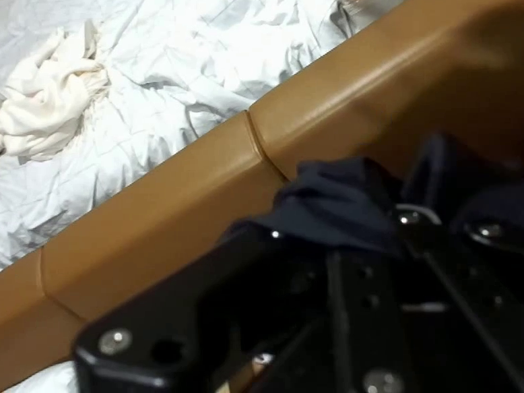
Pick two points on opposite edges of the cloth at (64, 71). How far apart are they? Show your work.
Actual size: about 52.7 cm
Edges: (9, 154), (94, 26)
Size in pixels = sqrt((94 - 9)^2 + (154 - 26)^2) = 154 px
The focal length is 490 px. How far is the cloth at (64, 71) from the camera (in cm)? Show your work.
Depth = focal length * actual size / size in pixels = 490 * 52.7 / 154 = 167.7 cm
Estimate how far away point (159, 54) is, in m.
1.432
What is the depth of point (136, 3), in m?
1.668
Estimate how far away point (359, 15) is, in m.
1.119
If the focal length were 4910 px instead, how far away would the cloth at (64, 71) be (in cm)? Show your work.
Depth = focal length * actual size / size in pixels = 4910 * 52.7 / 154 = 1680.2 cm
